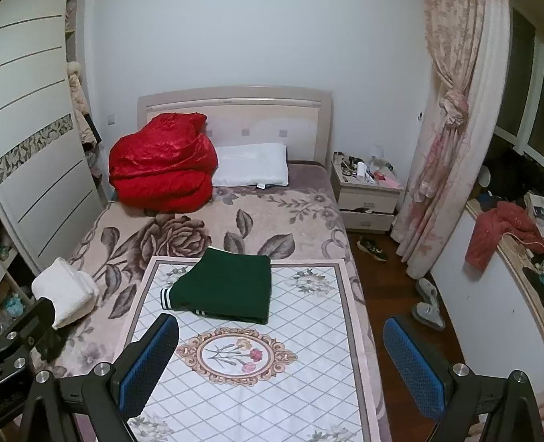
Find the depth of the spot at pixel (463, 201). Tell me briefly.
3.6 feet or so.
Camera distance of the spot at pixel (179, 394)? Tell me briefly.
Approximately 1.8 feet.
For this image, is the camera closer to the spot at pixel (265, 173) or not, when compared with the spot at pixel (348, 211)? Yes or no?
yes
